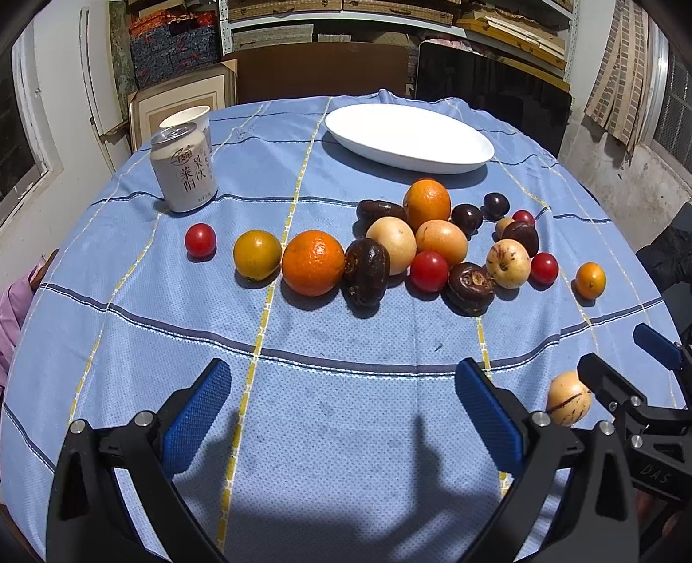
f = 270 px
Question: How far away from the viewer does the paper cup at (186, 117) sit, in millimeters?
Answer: 266 millimeters

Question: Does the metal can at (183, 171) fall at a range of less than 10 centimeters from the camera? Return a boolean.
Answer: False

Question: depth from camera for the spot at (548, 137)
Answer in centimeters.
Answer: 111.3 centimeters

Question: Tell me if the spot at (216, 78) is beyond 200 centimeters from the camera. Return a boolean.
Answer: False

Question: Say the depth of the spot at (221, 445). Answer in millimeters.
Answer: 127 millimeters

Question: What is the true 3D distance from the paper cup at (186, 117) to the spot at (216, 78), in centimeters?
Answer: 106.8 centimeters

